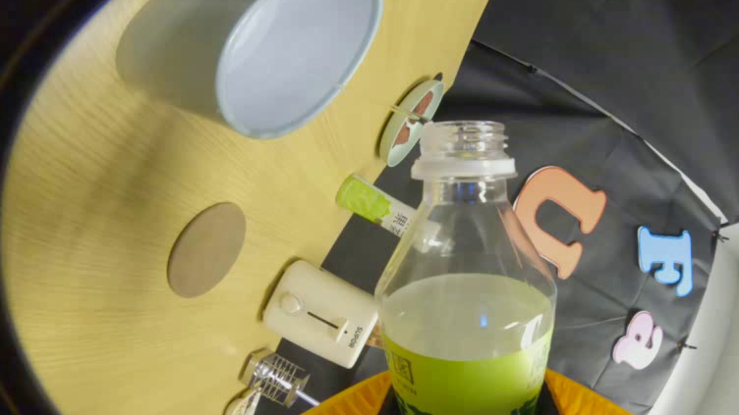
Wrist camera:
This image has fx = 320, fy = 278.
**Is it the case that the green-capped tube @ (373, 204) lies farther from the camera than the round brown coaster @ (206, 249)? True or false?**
true

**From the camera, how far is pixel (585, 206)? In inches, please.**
around 30.5 inches

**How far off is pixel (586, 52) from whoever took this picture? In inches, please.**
around 27.2 inches

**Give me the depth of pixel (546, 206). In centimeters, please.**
around 77.4 centimeters

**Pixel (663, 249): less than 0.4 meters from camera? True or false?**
false

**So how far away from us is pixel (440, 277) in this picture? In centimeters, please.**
around 8.5 centimeters

